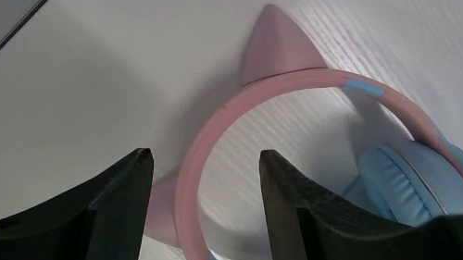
Suppose the image were accidentally flipped horizontally. Would the headphones at (420, 179) then show up to the right or left of the pink headband at (284, 64)?
1. right 2. left

2. left

For the headphones at (420, 179) to come early in a sideways sweep across the picture, which side should the sweep start on, left or right?
1. right 2. left

1. right

